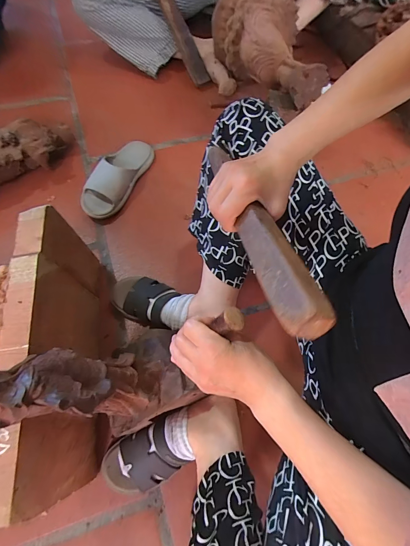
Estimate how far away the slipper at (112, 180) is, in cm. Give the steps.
Edges: (142, 141), (90, 217)
True size parallel to the image plane ≈ 22.5 cm
Size in pixels = √((142 - 90)² + (217 - 141)²) = 92 px
Focal length ≈ 290 px
Depth = focal length × true size / size in pixels = 290 × 22.5 / 92 = 70.9 cm
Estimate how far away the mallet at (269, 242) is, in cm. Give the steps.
Edges: (208, 152), (328, 332)
True size parallel to the image plane ≈ 24.3 cm
Size in pixels = √((328 - 208)² + (332 - 152)²) = 216 px
Depth = focal length × true size / size in pixels = 290 × 24.3 / 216 = 32.6 cm
